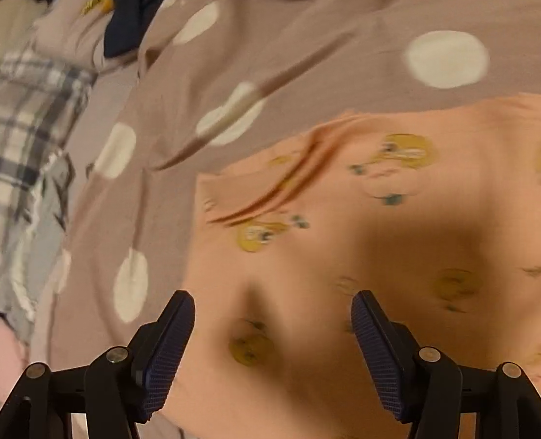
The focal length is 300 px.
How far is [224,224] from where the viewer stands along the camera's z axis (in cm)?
18.8

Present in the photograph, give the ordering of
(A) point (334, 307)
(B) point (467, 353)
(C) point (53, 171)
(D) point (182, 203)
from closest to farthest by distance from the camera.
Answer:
1. (B) point (467, 353)
2. (A) point (334, 307)
3. (D) point (182, 203)
4. (C) point (53, 171)

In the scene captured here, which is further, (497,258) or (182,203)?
(182,203)

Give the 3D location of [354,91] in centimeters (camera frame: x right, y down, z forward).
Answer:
(6.1, -9.4, 20.0)

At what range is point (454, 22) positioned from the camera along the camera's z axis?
17.0cm

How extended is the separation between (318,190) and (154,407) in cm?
13.3

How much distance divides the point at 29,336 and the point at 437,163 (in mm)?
565

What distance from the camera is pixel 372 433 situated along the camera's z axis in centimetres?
10.5

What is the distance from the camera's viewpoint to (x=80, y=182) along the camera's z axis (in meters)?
0.389

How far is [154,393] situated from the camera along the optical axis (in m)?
0.071

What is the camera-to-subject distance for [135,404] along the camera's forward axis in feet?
0.204

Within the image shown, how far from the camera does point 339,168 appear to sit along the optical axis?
165mm

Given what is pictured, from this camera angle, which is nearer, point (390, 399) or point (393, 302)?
point (390, 399)

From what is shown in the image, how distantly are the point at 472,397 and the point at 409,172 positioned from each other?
113mm

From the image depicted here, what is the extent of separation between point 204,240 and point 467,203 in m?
0.157

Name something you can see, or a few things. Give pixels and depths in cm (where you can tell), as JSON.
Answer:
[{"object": "plaid cloth", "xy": [8, 156]}, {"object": "bedspread", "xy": [325, 29], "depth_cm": 21.7}]

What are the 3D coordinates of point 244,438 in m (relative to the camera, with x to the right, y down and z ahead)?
(-0.015, 0.125, 0.138)

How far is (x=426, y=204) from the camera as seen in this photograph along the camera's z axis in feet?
0.436
